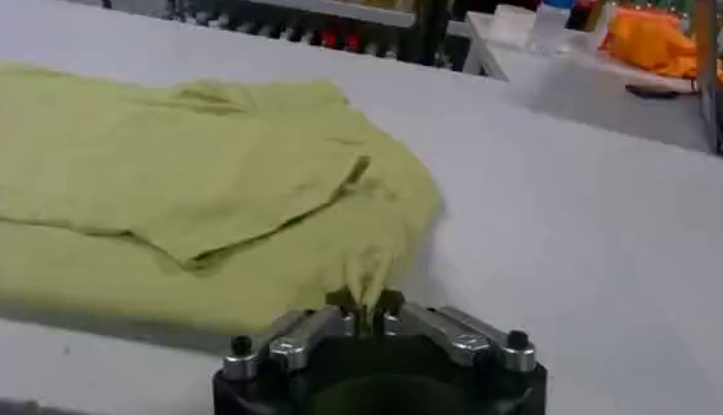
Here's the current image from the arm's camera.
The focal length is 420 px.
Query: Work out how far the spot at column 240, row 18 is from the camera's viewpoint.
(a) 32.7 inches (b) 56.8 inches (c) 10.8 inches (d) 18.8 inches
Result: b
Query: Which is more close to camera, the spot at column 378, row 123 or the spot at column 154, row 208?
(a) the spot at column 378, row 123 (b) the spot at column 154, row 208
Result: b
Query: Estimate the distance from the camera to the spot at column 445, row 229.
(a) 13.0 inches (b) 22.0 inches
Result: a
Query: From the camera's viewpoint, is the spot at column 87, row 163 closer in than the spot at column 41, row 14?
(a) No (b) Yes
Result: b
